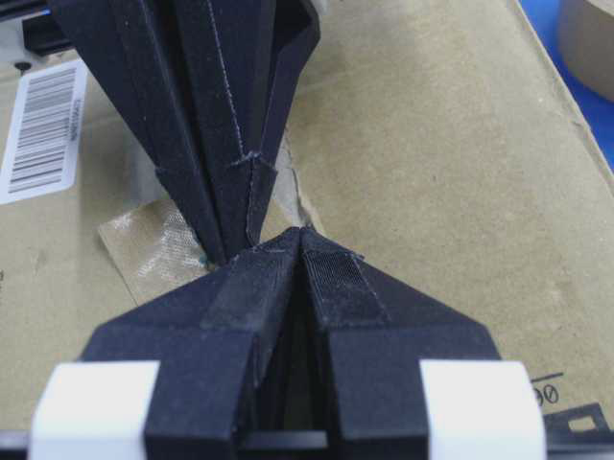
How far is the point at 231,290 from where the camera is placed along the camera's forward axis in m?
0.098

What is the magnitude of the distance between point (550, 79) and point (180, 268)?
4.67 inches

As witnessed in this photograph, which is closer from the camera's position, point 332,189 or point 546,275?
point 546,275

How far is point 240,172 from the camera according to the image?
134 mm

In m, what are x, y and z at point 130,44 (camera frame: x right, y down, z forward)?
(-0.034, -0.037, 0.125)

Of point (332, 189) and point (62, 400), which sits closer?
point (62, 400)

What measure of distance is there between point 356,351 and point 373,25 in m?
0.154

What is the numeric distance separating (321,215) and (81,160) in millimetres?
89

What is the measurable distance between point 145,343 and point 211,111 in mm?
69

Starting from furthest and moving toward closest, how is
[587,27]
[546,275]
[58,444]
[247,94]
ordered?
[587,27]
[546,275]
[247,94]
[58,444]

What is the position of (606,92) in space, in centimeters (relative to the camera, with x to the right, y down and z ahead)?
(14.0, -6.0, 27.3)

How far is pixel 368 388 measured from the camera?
65mm

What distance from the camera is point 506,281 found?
15.1cm

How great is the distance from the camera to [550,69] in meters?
0.175

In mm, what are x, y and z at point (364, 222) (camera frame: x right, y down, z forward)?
(19, -1, 168)

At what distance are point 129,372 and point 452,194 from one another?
0.389 ft

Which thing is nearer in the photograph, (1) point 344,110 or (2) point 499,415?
(2) point 499,415

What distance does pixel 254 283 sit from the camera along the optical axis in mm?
104

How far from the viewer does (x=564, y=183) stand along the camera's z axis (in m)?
0.159

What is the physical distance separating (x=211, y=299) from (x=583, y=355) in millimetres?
93

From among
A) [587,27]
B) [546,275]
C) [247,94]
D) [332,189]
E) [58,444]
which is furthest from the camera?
[587,27]

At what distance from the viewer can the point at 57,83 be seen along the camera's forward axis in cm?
22.9

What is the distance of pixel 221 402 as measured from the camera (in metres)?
0.063
